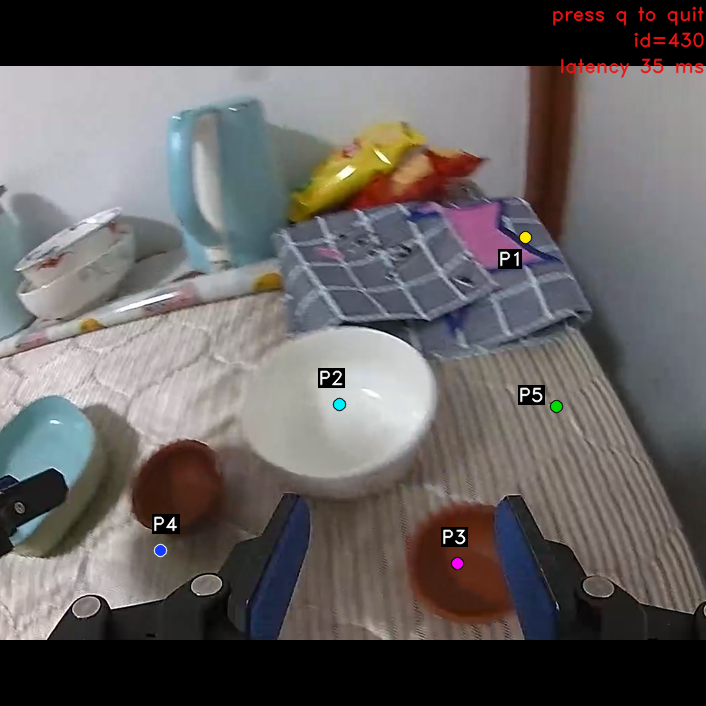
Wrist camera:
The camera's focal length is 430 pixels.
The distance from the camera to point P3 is eight inches.
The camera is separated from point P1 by fifteen inches.
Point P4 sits ten inches from the camera.
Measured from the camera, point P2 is twelve inches away.
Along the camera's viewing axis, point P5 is twelve inches out.
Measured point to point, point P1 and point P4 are sixteen inches apart.
